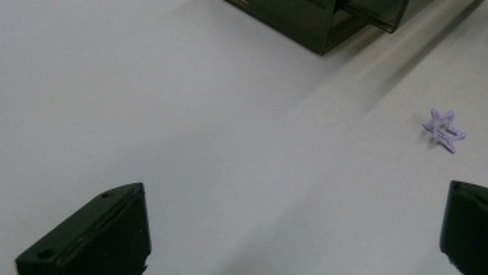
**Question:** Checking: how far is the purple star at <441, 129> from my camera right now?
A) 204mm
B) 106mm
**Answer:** A

